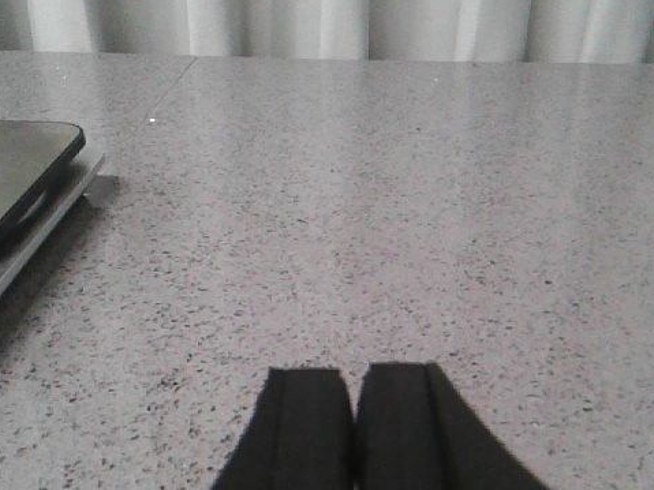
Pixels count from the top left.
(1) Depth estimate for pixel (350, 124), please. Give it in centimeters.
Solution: 49.3 centimeters.
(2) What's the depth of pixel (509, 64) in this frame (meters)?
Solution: 0.649 meters.
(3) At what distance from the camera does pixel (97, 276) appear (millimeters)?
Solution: 308 millimeters.
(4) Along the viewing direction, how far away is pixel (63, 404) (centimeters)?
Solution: 23.4 centimeters.
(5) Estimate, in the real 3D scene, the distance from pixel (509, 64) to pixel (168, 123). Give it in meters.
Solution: 0.343 meters.
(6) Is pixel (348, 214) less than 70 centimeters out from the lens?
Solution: Yes.
